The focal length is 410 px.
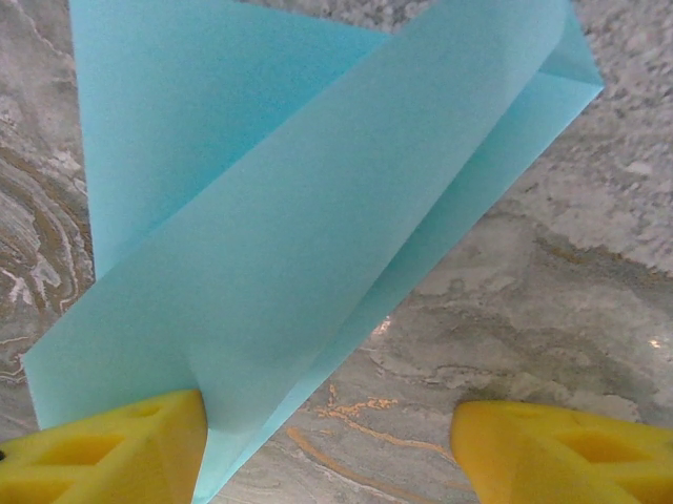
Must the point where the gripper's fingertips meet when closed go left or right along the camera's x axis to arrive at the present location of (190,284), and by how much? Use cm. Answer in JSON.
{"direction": "left", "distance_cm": 2.9}

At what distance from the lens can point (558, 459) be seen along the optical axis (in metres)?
0.062

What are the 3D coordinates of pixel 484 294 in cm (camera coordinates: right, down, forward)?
(2.7, 0.8, 7.6)

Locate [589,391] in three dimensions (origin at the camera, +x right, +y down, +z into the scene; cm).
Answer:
(4.9, 2.7, 7.9)

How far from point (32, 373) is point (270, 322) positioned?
0.064m

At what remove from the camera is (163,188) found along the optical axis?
0.259 feet

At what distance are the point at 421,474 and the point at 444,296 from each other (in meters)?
0.049

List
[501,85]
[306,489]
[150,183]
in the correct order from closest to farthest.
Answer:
[501,85]
[150,183]
[306,489]

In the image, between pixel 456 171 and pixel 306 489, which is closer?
pixel 456 171

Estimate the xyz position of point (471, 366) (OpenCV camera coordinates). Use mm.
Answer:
(27, 23, 83)

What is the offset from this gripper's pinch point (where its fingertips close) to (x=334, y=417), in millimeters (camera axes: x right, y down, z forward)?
(-2, 4, 3)

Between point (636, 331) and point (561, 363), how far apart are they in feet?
0.046

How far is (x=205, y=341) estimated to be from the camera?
0.082 meters

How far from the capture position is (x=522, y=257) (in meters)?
0.072

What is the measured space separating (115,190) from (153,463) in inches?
2.05

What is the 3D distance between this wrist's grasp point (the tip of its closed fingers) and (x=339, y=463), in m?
0.020

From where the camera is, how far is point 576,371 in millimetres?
78

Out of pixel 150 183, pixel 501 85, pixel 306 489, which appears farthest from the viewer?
pixel 306 489

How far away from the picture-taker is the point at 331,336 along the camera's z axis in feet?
0.258

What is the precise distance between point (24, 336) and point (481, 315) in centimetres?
11.7

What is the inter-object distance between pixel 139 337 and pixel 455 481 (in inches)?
3.11

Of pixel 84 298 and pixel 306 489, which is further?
pixel 306 489

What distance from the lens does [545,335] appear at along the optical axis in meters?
0.077

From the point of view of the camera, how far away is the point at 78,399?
94mm

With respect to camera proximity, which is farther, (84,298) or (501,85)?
(84,298)

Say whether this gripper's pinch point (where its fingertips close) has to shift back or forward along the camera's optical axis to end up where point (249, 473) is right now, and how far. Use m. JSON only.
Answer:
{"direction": "forward", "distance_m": 0.019}

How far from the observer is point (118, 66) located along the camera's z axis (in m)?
0.073
